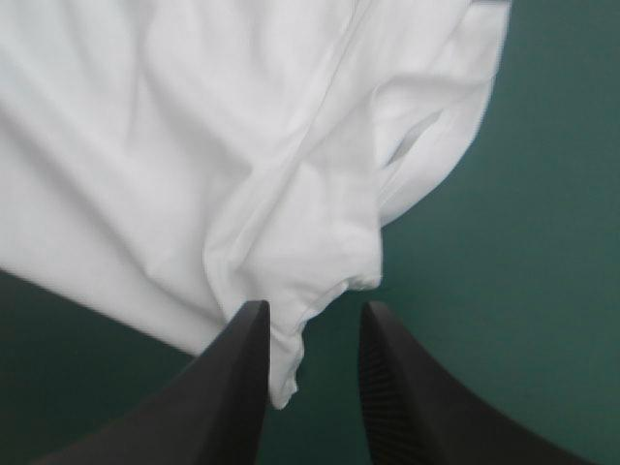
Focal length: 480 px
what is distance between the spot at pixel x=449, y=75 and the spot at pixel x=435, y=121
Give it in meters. 0.02
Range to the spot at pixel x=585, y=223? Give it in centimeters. 24
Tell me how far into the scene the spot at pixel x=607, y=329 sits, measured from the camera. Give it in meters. 0.24
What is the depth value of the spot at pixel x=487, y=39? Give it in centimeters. 23
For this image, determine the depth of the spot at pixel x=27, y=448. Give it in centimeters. 26
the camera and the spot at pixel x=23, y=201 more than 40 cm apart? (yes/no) No
